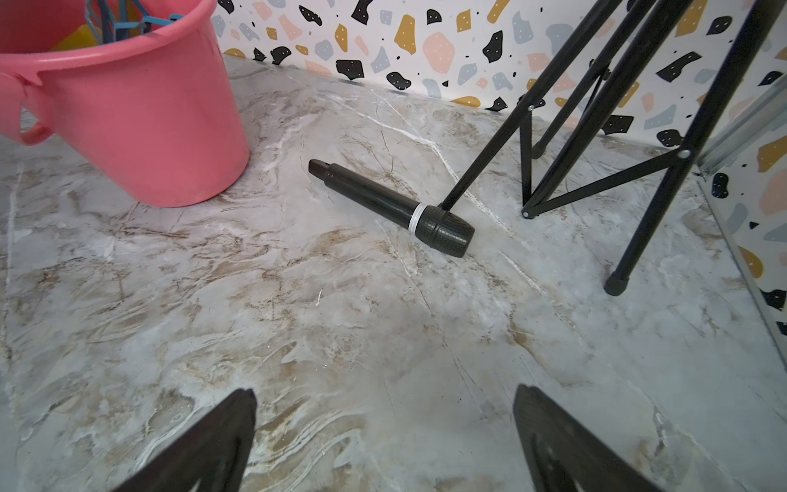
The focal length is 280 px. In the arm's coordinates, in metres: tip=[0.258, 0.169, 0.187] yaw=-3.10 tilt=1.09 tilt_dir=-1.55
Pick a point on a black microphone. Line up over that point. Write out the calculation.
Black microphone: at (435, 226)
Spot straight below the gripper: (383, 435)
Offset right in the image ≈ 0.056 m
Offset up in the image ≈ 0.181 m
Image right, in the arm's axes = (cos(yaw), sin(yaw)) = (cos(-3.10), sin(-3.10)) = (-0.999, -0.042)
Image up, in the arm's axes = (-sin(yaw), cos(yaw)) = (0.042, -0.999)
Move = offset right × image right + offset up × image up = 0.056 × (-0.999, -0.042) + 0.181 × (0.042, -0.999) = (-0.048, -0.183) m
Target = tip + move = (0.258, 0.169) + (-0.048, -0.183) = (0.210, -0.014) m
Length of the move = √((-0.048)² + (-0.183)²) = 0.189 m
Already lined up (within 0.02 m)? 0.189 ≥ 0.02, so no
